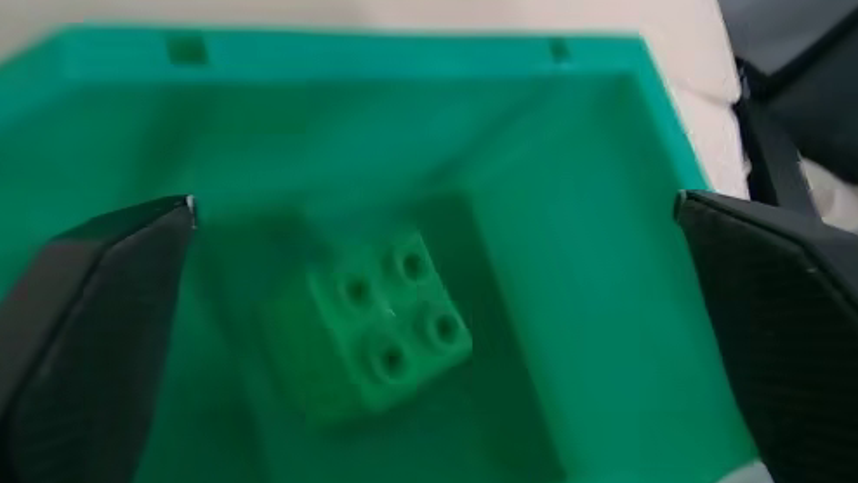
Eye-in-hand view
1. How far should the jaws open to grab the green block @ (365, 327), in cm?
5.1 cm.
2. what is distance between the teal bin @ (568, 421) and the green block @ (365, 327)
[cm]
8.6 cm.
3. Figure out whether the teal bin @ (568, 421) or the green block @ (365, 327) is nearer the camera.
The green block.
